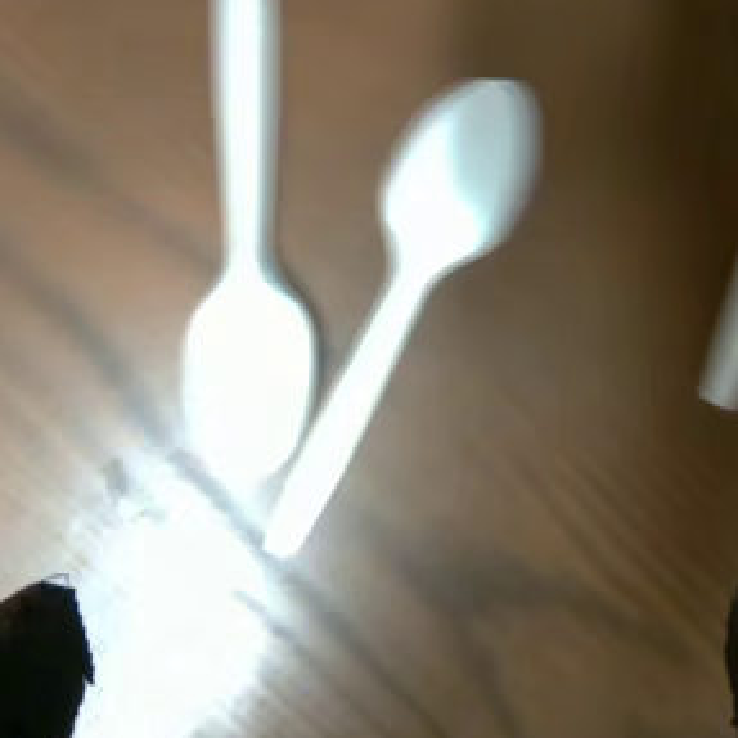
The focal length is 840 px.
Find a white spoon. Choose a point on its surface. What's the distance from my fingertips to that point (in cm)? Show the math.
Where the fingertips would meet: at (389, 630), depth ≈ 9.5 cm
White spoon: at (456, 189), depth ≈ 26.7 cm
Forward = object depth - fingertip depth = 26.7 - 9.5 = 17.2 cm
Right of the fingertips ≈ 2.0 cm
Down from the fingertips ≈ -8.0 cm
Total distance = sqrt(forward^2 + right^2 + down^2) = sqrt(17.2^2 + 2.0^2 + (-8.0)^2) = 19.1 cm
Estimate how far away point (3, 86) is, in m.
0.263
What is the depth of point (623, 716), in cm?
28.9
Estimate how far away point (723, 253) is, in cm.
27.1
